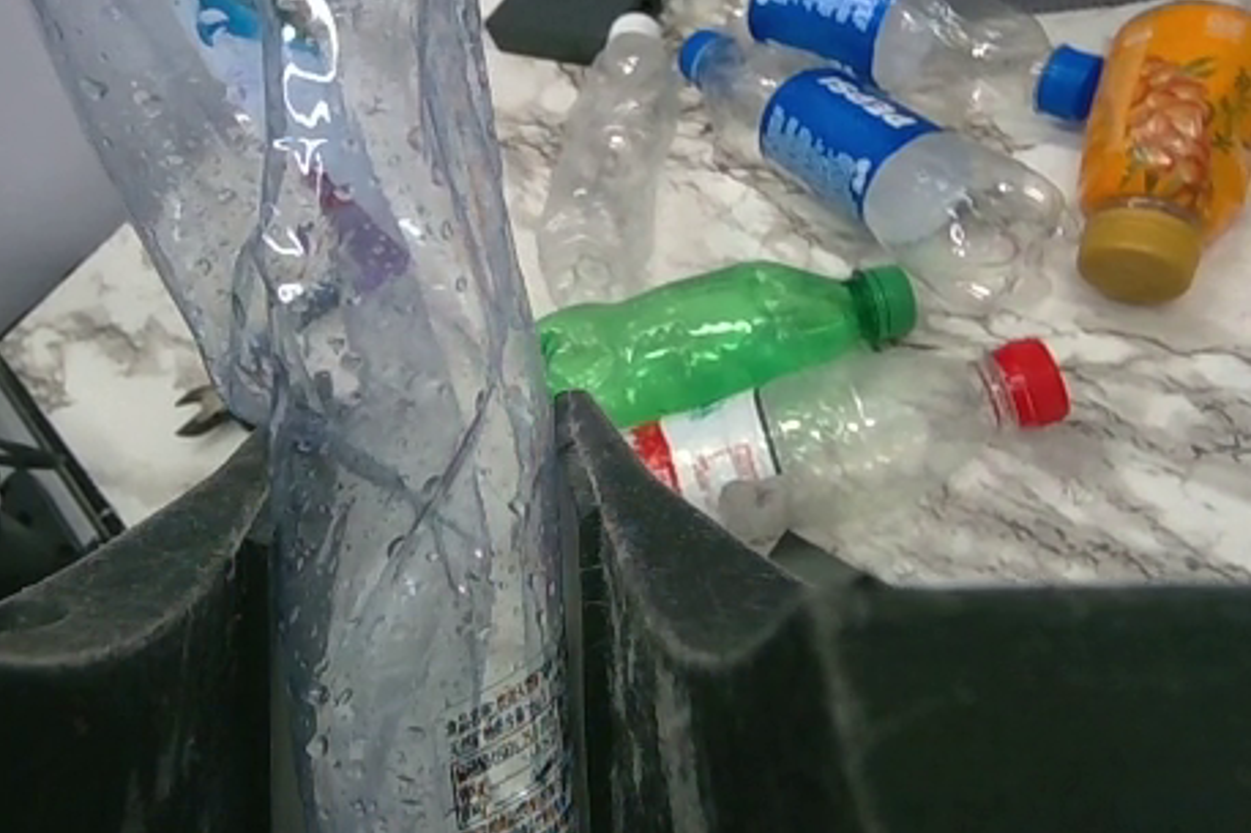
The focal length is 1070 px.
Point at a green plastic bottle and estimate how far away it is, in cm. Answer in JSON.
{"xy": [695, 342], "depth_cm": 43.5}
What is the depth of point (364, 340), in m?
0.100
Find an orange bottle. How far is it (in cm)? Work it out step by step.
Location: (1186, 91)
Edges: (1126, 302), (1212, 3)
Span in pixels = sqrt((1212 - 1126)^2 + (302 - 3)^2) = 311 px
Actual span: about 12.3 cm
Depth = focal length * actual span / span in pixels = 1070 * 12.3 / 311 = 42.3 cm
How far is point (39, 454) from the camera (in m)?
0.628
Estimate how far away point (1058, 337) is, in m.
0.426
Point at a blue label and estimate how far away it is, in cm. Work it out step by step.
Location: (828, 129)
Edges: (812, 187), (868, 90)
Span in pixels = sqrt((868 - 812)^2 + (187 - 90)^2) = 112 px
Actual span: about 4.9 cm
Depth = focal length * actual span / span in pixels = 1070 * 4.9 / 112 = 46.8 cm
